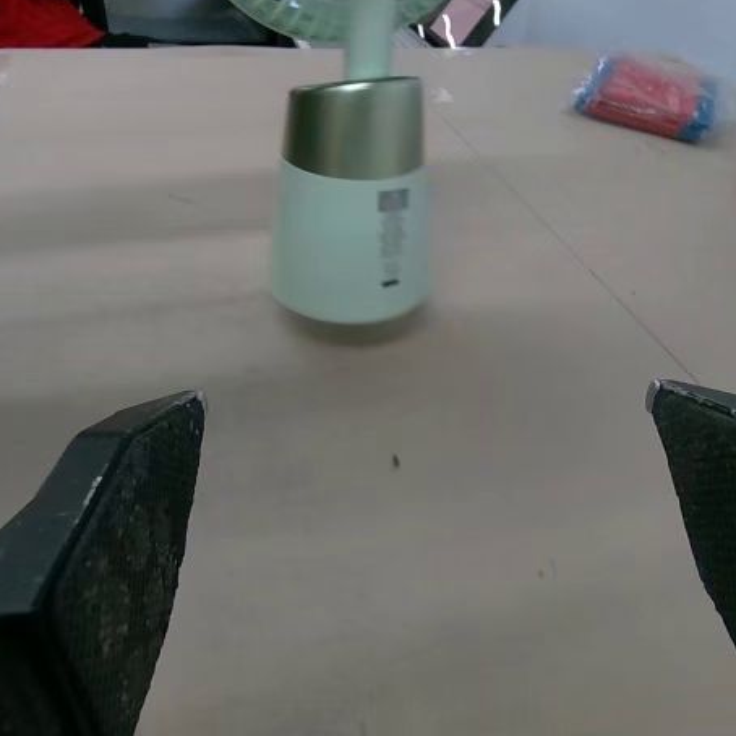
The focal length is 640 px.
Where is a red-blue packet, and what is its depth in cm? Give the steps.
Position in the image: (654, 91)
Edge pixels: (587, 79), (716, 113)
Size in pixels = √((716 − 587)² + (113 − 79)²) = 133 px
Actual size ≈ 12.1 cm
Depth = focal length × actual size ÷ size in pixels = 640 × 12.1 ÷ 133 = 58.2 cm
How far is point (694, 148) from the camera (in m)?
0.559
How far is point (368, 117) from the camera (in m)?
0.260
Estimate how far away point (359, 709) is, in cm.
18.6
